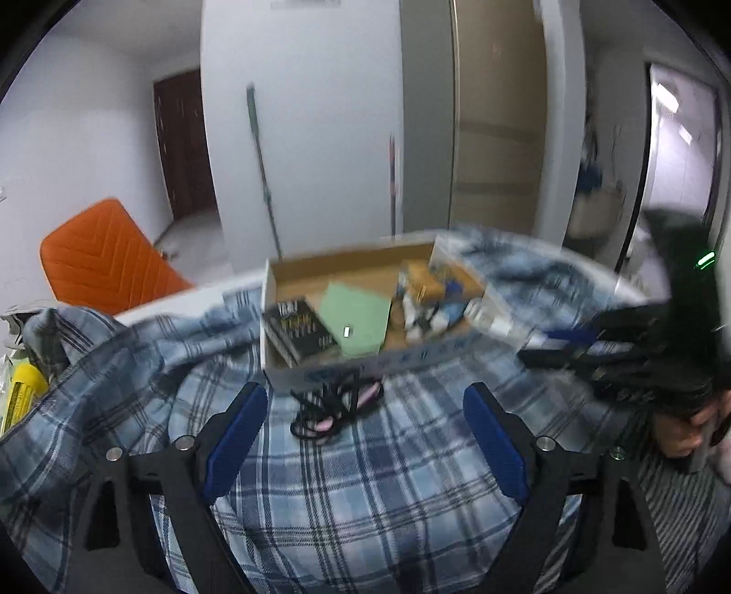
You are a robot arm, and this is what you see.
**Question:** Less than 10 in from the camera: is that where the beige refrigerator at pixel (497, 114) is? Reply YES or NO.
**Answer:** NO.

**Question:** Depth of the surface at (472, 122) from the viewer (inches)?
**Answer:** 32.1 in.

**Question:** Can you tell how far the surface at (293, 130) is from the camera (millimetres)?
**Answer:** 1077 mm.

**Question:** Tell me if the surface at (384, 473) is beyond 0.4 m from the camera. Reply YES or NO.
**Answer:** NO.

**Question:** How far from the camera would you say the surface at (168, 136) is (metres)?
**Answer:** 2.496 m.

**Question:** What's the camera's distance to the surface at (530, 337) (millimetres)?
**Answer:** 187 mm.

